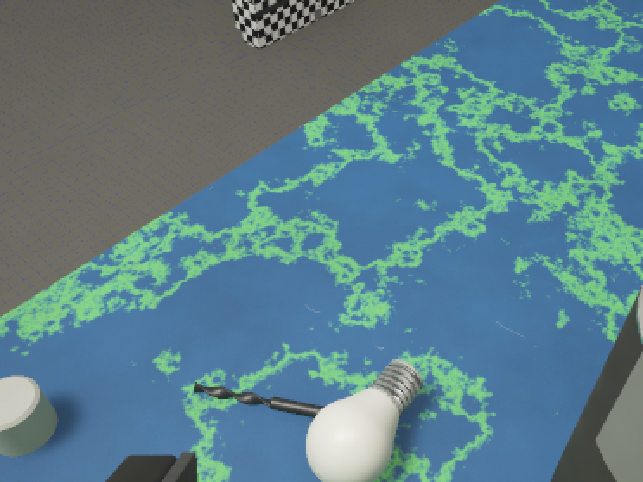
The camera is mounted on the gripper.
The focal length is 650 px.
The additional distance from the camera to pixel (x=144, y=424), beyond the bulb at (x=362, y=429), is 1.7 inches.
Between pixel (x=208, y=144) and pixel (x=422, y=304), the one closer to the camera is pixel (x=422, y=304).
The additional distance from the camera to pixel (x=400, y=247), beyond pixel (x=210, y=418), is 2.2 inches.
